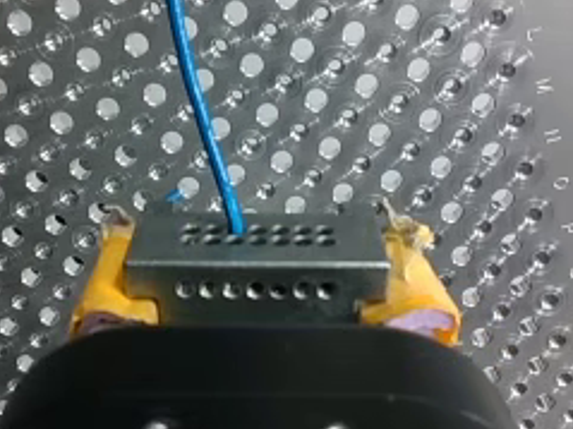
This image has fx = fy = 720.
For this image, is the camera closer to point (x=288, y=80) or not, when compared with point (x=531, y=418)?
yes

Depth estimate for point (x=147, y=161), please. Roughly is fine. Tell me briefly.
The range from the camera to point (x=147, y=161) is 289 mm.

Say the depth of point (x=195, y=202). Roughly is fine. Tell me briefly.
The depth of point (x=195, y=202) is 296 mm.

